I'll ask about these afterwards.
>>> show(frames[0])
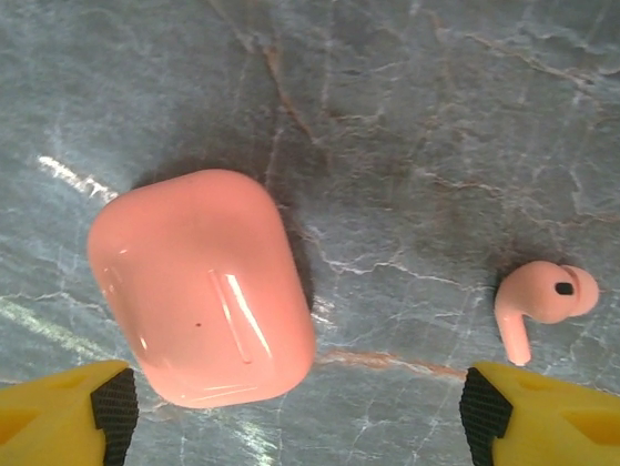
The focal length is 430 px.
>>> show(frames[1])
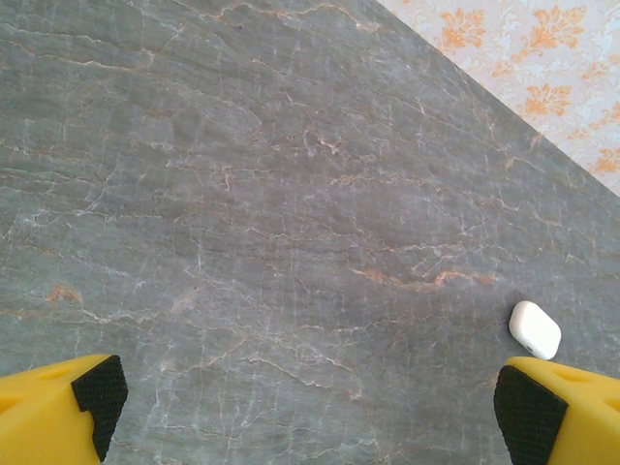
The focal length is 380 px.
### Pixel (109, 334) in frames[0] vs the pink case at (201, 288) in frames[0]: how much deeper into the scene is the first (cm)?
about 3.0cm

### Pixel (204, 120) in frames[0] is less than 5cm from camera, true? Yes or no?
no

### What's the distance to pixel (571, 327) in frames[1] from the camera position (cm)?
about 43.7cm

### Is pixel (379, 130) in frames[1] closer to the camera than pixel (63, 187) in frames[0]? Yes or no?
no

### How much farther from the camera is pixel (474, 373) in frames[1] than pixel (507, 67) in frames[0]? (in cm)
26.8cm

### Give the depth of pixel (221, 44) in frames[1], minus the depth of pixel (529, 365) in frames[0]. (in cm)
21.2cm

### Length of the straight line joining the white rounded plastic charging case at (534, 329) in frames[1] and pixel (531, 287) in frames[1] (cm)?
about 6.2cm

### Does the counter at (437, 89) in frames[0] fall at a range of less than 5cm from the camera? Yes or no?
no

